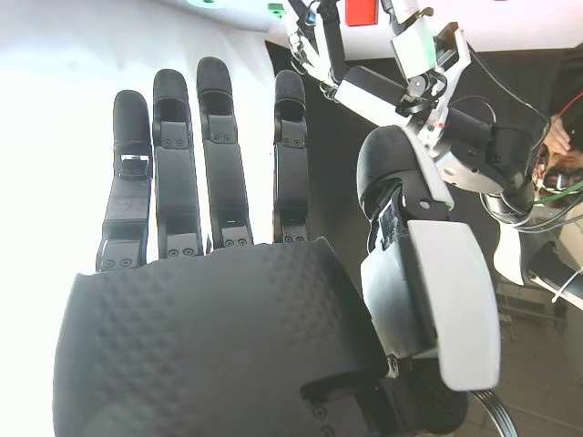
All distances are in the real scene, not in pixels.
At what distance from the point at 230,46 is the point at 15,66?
322 millimetres

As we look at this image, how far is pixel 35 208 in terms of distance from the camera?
12.51 inches

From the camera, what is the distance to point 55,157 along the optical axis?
324 mm

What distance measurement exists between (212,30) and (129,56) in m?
0.168

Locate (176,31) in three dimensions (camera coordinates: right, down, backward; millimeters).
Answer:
(-174, -303, -417)

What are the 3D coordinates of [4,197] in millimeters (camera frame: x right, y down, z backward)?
(-312, -41, -295)

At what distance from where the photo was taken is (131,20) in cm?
36.8

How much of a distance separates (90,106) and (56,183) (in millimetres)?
103

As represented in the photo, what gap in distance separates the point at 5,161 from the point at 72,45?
0.153 m

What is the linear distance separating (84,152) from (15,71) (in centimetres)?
10.1

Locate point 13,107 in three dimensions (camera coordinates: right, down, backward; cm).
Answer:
(-29.7, -13.5, -28.8)

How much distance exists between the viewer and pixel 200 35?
0.451 m

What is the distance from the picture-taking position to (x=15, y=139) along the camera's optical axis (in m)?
0.294

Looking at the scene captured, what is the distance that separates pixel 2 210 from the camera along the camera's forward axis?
0.969 feet

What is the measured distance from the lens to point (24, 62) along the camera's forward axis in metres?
0.289

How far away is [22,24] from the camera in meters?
0.284

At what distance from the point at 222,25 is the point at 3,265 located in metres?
0.480

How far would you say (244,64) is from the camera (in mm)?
526
